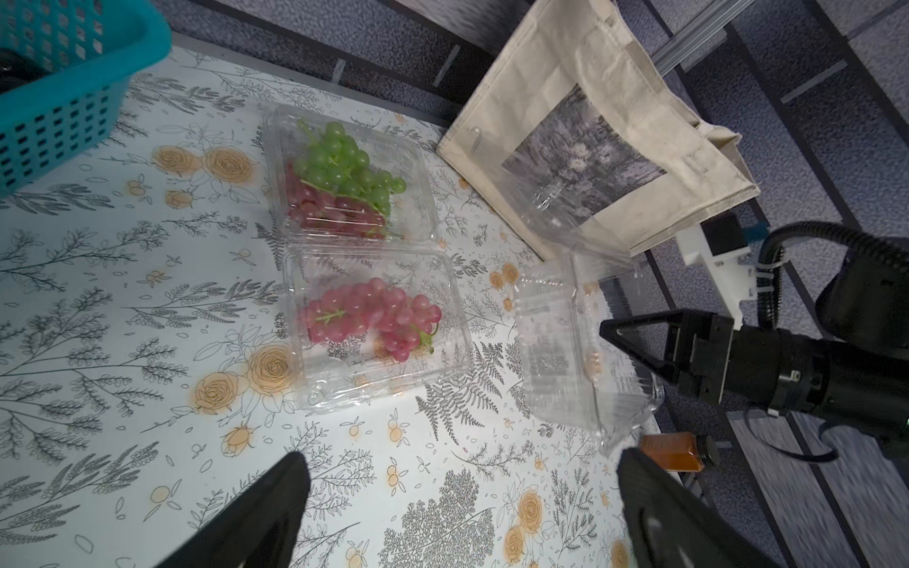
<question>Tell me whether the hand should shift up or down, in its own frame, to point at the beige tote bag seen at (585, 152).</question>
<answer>up</answer>
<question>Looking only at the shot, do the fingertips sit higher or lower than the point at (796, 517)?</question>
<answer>higher</answer>
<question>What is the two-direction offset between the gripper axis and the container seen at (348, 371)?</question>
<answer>left by 10.8 cm and down by 12.7 cm</answer>
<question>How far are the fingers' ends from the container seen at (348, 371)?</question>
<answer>24.6 cm</answer>
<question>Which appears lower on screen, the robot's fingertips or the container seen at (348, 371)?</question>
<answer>the robot's fingertips</answer>
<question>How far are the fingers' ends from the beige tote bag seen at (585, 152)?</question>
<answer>42.6 cm</answer>
